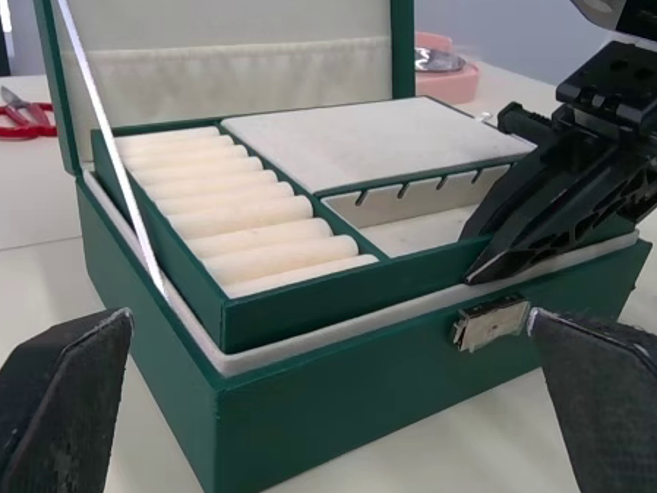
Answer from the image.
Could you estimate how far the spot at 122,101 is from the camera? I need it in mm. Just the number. 306
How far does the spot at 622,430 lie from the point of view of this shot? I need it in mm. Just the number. 77
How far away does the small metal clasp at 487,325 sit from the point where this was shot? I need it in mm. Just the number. 220
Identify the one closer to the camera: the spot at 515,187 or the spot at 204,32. spot at 515,187
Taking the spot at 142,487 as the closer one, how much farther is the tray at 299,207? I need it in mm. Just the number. 42
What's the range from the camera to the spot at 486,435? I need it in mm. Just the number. 240
